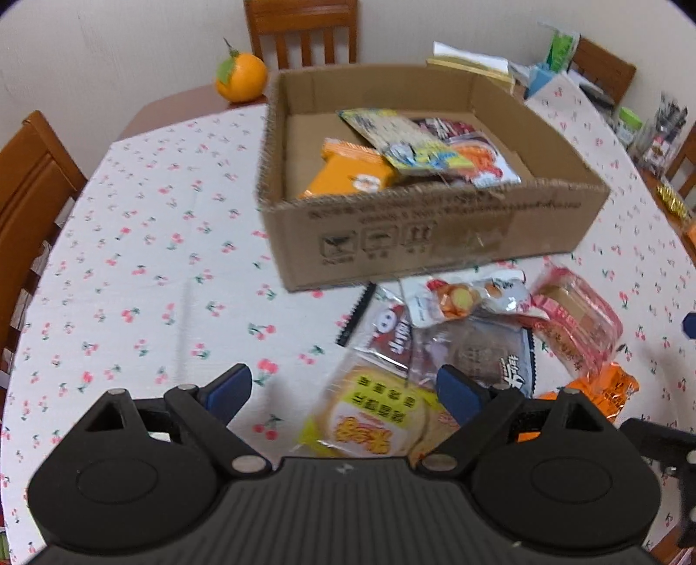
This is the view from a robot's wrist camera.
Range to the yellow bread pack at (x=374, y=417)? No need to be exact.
Roughly 0.16 m.
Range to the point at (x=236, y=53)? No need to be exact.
Roughly 0.36 m.
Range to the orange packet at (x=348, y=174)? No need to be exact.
Roughly 0.22 m.
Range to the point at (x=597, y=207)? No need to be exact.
Roughly 0.19 m.
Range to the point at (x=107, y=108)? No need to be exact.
Roughly 0.91 m.
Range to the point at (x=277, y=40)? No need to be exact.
Roughly 0.85 m.
